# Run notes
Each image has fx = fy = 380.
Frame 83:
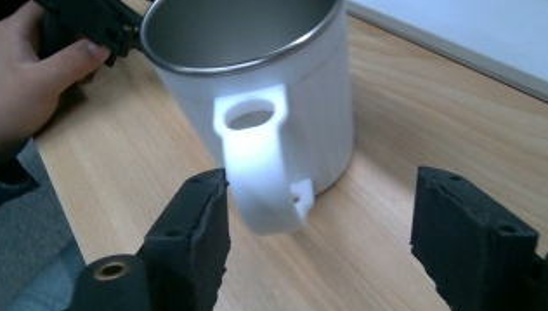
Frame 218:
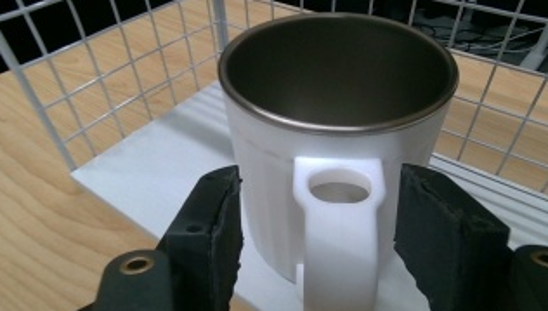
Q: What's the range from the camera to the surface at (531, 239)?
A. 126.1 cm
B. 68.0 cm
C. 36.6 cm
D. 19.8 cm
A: D
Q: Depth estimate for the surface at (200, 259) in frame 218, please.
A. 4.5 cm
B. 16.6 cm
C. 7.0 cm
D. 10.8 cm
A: C
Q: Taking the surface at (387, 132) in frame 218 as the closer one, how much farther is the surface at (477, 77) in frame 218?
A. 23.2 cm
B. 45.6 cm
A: A
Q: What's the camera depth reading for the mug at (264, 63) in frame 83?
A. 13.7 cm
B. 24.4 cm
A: A
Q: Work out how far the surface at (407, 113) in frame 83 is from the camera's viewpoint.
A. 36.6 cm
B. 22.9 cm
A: B
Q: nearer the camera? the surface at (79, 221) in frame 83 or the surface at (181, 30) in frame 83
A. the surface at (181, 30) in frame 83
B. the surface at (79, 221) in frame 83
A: A
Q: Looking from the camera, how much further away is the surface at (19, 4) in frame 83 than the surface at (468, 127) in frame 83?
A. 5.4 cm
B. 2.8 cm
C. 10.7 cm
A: C
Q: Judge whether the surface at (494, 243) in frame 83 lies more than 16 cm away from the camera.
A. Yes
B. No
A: B
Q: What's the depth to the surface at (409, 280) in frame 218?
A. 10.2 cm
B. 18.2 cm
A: B
